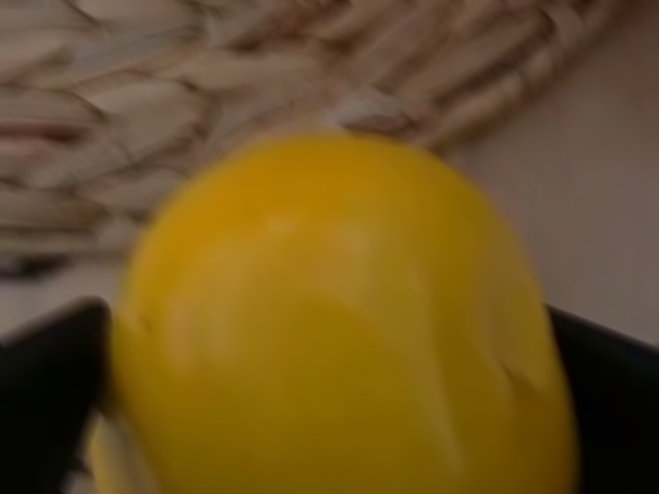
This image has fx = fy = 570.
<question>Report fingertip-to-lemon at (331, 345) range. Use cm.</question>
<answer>about 3.1 centimetres</answer>
